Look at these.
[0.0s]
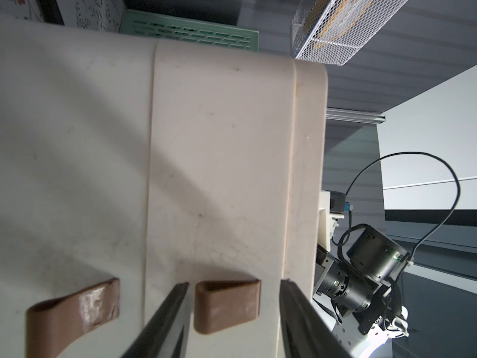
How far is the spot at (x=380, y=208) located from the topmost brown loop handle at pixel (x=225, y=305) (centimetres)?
98.0
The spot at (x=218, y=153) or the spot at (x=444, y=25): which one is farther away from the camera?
spot at (x=444, y=25)
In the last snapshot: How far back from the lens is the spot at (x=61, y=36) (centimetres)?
9.5
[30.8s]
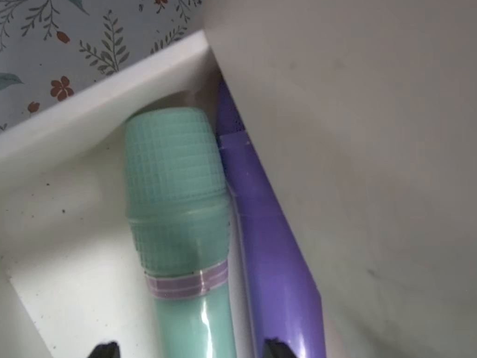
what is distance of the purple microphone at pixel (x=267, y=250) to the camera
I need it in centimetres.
13.5
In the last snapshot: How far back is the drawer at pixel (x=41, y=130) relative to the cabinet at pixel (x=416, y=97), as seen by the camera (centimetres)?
2.3
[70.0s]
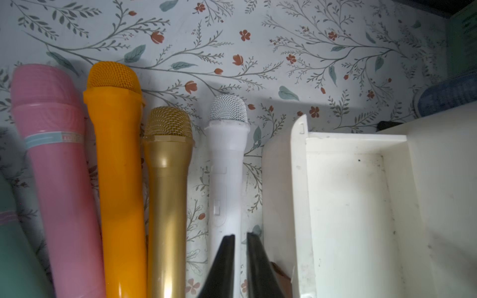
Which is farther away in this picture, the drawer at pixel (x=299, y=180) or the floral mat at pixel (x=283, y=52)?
floral mat
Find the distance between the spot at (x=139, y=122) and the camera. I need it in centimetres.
17.3
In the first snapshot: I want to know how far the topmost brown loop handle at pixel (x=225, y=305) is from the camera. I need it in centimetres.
9.8
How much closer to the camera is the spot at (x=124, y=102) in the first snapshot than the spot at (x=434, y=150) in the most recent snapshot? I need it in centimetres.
4.2
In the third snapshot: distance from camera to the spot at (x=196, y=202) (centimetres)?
19.0
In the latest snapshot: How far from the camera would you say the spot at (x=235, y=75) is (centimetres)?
22.5
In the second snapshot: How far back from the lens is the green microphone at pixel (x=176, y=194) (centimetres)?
11.8
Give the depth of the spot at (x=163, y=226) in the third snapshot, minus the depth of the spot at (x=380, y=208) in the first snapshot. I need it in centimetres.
-71.6
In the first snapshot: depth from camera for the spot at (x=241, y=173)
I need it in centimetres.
10.6
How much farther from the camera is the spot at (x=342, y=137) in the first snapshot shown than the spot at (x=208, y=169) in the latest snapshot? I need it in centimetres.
67.1
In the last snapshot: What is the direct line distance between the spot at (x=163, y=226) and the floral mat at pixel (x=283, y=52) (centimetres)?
25.8
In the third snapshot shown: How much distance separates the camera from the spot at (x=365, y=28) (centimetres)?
28.6
